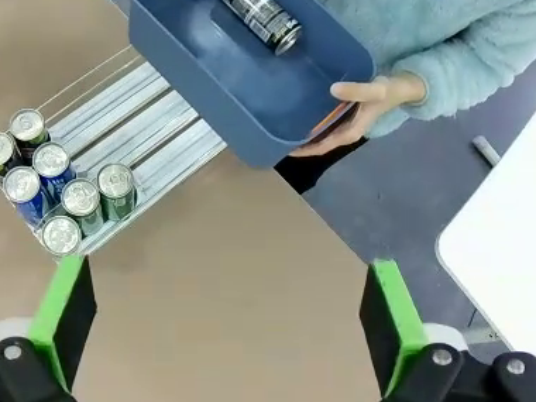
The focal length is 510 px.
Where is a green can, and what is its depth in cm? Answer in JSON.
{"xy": [114, 177], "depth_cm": 67.4}
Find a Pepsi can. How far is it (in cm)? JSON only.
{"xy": [52, 165], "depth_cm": 66.6}
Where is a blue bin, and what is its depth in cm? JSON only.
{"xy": [265, 102], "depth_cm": 69.4}
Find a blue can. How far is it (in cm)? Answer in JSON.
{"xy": [24, 191], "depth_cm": 64.4}
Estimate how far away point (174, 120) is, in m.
0.871
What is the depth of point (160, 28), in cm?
59.4
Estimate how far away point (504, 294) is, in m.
0.833
